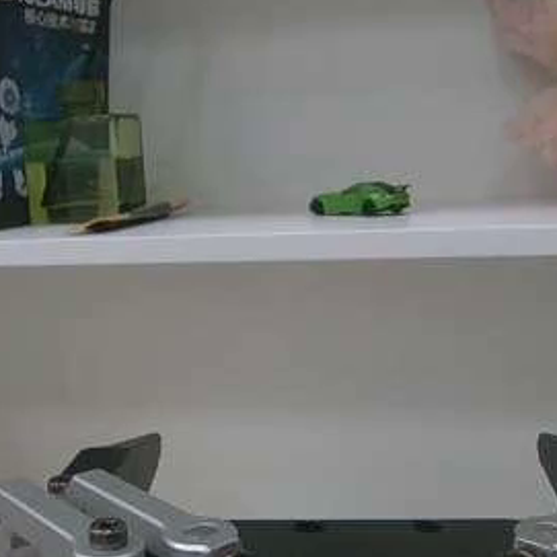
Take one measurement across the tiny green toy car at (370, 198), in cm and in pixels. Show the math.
Actual size ≈ 7.7 cm
Opposite edges: (313, 198), (410, 198)
Size in the image = 410 - 313 = 97 px
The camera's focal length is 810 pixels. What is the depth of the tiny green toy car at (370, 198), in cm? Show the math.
Depth = focal length × actual size / size in the image = 810 × 7.7 / 97 = 64.3 cm
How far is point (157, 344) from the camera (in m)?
0.821
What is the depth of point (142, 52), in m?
0.779
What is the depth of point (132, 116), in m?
0.677
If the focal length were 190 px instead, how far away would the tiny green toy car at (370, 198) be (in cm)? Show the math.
Depth = focal length × actual size / size in the image = 190 × 7.7 / 97 = 15.1 cm
